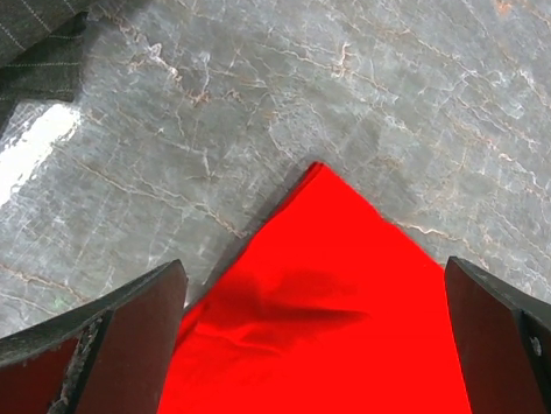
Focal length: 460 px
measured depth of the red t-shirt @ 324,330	27.8 cm.
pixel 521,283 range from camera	35.9 cm.
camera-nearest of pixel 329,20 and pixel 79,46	Pixel 79,46.
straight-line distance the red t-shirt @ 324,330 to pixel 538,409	20.1 cm.
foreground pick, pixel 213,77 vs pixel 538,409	Pixel 538,409.
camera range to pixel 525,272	36.0 cm.
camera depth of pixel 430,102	30.7 cm.
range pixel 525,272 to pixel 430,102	17.1 cm.
